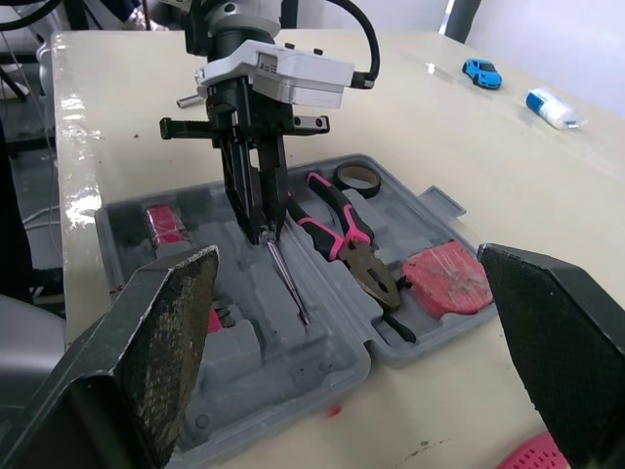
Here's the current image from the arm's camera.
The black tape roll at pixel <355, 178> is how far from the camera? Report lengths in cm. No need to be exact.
The black tape roll at pixel <355, 178> sits about 35 centimeters away.
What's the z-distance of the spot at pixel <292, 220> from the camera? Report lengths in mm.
Somewhere near 291 millimeters.
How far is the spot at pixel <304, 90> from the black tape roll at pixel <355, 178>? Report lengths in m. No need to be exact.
0.17 meters or so.
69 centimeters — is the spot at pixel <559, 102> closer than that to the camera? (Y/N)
Y.
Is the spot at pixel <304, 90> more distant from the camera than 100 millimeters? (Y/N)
Y.
